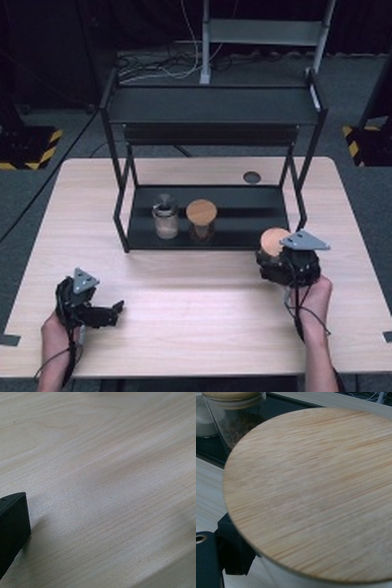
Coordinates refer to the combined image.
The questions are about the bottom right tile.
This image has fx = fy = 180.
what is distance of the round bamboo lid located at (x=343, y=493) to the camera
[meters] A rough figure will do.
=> 0.06 meters
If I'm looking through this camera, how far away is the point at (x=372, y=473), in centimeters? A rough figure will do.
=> 7 centimeters
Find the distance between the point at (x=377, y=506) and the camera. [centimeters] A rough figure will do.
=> 6 centimeters
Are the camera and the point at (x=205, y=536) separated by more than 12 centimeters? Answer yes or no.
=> No
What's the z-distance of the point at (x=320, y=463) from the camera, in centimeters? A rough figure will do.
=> 7 centimeters
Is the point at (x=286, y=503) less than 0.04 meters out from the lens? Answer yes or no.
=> No
